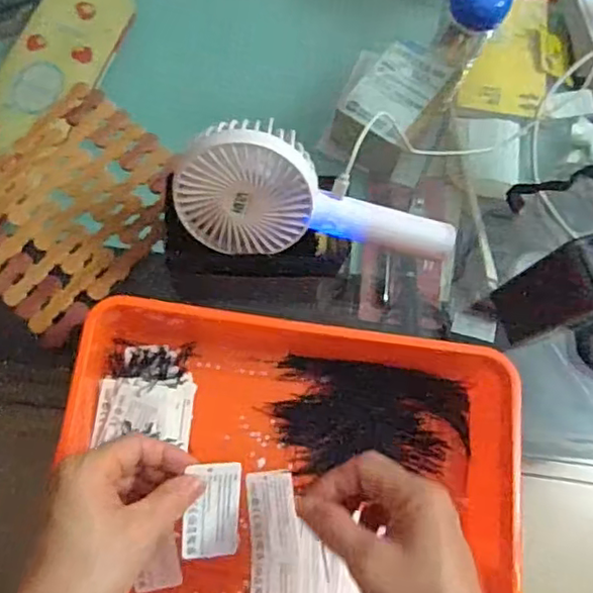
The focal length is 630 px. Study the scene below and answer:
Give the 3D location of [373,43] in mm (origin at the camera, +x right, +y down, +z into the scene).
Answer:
(94, -325, 816)

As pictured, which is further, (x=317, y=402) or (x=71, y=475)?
(x=317, y=402)

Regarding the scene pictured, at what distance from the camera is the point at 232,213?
1.493 feet

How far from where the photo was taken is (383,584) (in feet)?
1.036

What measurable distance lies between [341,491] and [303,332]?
6.81 inches

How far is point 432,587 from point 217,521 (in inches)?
5.38

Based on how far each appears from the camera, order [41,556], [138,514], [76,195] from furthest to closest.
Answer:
1. [76,195]
2. [138,514]
3. [41,556]

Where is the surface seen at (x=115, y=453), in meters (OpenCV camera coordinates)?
(-0.104, 0.088, 0.349)

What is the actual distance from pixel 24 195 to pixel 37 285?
0.278 feet

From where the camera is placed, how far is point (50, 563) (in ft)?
0.989

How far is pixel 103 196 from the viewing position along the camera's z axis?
533mm

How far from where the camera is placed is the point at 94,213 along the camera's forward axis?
0.527m

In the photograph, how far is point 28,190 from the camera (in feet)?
1.733

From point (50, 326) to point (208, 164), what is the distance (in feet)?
0.643

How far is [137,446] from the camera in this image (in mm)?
361

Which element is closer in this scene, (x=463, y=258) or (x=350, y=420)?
(x=350, y=420)

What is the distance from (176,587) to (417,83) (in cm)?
57.0

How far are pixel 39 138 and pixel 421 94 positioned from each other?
0.416 m

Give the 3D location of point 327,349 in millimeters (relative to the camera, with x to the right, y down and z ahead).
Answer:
(23, 42, 516)

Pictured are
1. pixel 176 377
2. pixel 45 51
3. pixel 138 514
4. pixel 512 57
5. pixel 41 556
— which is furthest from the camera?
pixel 512 57

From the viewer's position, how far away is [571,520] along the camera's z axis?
50.82 inches

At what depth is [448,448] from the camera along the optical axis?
503 mm
